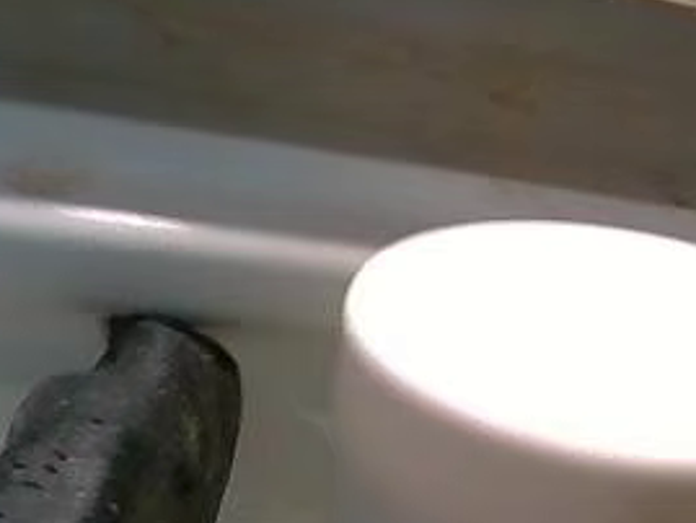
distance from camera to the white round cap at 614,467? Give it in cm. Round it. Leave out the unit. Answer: 6
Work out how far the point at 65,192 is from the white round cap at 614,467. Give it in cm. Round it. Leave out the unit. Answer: 6
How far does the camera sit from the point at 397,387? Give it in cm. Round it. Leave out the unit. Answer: 7
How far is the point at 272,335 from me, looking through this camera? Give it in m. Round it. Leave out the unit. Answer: 0.10
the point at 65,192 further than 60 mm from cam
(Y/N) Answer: Y.
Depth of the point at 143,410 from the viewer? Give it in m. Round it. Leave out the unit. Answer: 0.08
